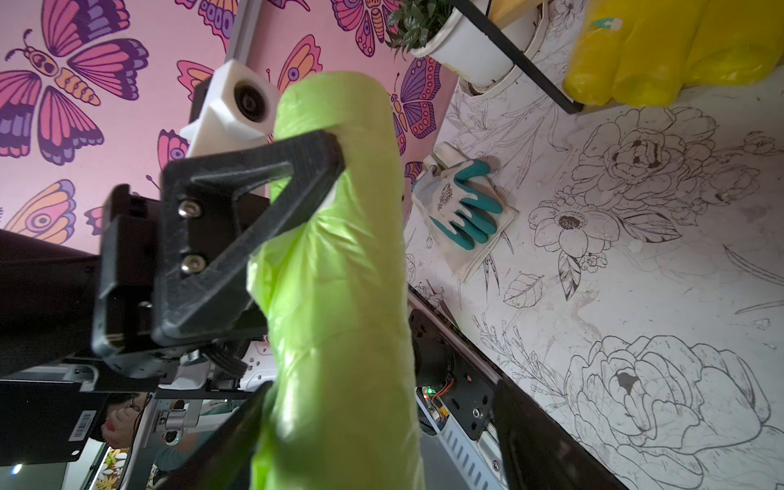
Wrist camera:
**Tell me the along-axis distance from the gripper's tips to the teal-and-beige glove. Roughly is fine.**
About 15 inches.

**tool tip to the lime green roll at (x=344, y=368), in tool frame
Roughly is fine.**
Left: 0 inches / up: 1 inch / back: 0 inches.

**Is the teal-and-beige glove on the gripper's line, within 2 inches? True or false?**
False.

